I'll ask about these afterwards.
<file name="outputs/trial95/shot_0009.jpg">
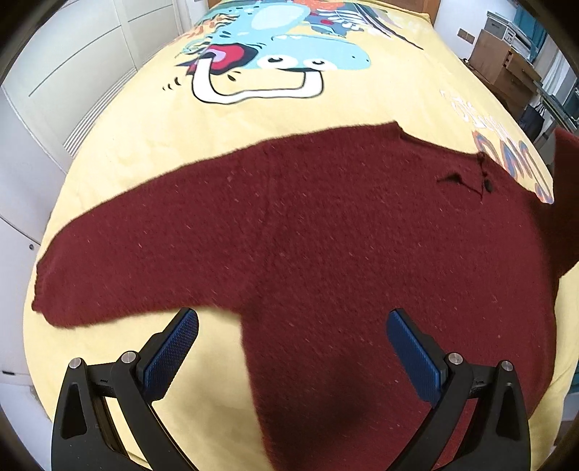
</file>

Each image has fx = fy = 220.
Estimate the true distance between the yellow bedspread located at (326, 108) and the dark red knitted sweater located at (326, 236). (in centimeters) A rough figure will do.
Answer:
22 cm
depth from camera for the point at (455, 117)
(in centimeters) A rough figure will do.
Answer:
32 cm
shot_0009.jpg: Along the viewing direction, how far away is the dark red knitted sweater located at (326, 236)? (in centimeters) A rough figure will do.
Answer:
20 cm
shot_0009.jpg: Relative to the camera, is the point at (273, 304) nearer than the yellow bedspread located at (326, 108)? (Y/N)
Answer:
Y
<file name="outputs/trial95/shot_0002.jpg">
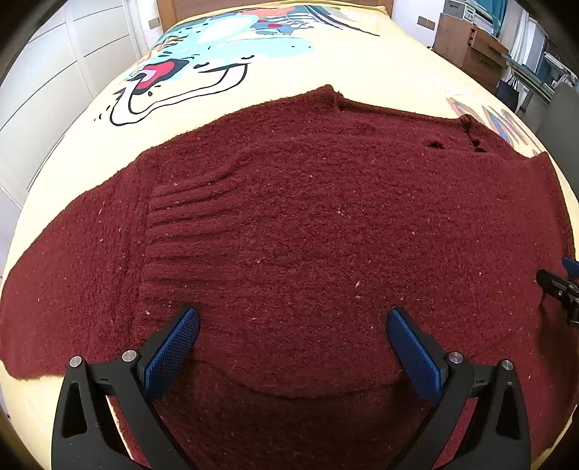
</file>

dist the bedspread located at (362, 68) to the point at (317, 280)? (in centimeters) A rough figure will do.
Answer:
40 cm
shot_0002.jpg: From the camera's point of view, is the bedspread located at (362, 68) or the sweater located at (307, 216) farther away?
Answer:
The bedspread
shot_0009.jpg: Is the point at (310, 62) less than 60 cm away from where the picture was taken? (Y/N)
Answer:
Y
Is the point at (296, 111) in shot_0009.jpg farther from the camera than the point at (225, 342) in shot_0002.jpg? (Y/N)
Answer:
Y
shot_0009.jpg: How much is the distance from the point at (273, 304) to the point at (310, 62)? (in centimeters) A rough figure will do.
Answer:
45 cm
